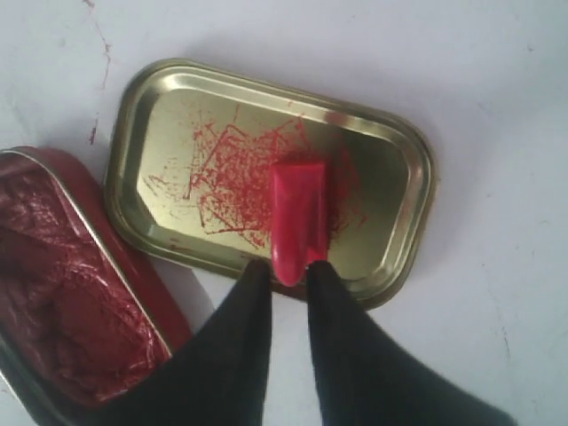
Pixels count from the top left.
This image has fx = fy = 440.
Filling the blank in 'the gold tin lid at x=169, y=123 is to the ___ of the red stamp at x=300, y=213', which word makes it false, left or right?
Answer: right
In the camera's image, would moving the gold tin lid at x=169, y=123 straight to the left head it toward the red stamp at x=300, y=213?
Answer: no
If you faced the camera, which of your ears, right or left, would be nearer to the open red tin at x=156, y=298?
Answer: right
